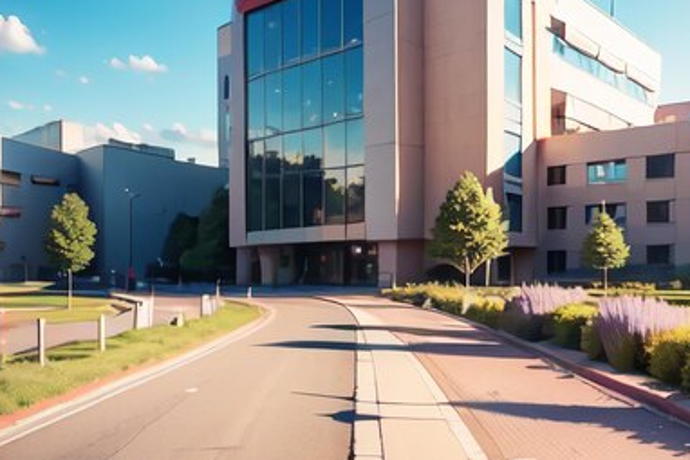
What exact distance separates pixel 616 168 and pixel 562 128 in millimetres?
8747

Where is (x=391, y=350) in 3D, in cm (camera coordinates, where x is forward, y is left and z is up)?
(1402, -111, -287)

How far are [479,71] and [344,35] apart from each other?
11.3 m

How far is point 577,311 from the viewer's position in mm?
13872

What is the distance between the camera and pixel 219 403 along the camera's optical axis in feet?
28.8

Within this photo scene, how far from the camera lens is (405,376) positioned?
10.7 metres

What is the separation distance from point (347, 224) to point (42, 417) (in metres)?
38.3

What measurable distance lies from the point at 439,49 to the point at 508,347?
3423 cm

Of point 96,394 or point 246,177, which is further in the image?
point 246,177

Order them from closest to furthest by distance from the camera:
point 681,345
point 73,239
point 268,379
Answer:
point 681,345 → point 268,379 → point 73,239

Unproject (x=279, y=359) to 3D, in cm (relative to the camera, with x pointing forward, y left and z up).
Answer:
(1297, 142, -282)

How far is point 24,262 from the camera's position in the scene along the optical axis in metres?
67.1

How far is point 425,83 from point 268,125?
14839 mm

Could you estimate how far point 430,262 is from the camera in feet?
146

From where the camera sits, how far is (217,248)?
6232cm

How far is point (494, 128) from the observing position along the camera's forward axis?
4221cm

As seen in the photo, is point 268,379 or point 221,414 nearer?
point 221,414

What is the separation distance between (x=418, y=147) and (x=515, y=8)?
13.4 meters

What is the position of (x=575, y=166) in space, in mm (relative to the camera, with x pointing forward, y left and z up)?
(45890, -18255, 5027)

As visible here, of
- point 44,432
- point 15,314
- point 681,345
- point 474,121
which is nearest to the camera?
point 44,432

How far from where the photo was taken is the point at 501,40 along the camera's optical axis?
42991 millimetres

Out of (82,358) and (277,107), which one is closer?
(82,358)

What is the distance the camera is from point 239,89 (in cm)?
5498
